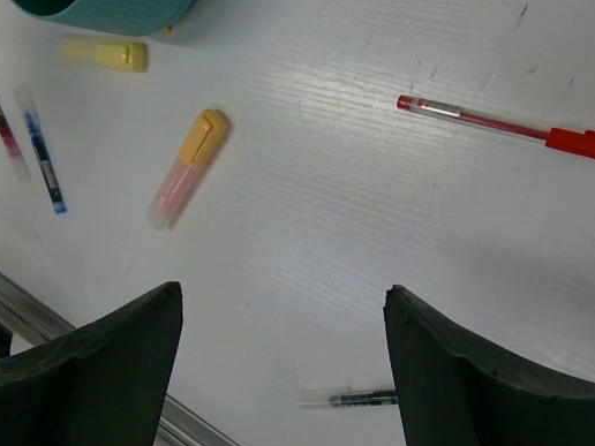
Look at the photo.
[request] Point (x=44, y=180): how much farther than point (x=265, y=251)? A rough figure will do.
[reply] about 14 cm
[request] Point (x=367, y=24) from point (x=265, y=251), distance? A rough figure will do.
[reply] about 17 cm
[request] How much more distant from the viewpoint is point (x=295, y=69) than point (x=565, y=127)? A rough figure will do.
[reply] about 8 cm
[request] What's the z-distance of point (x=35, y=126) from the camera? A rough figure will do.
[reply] about 49 cm
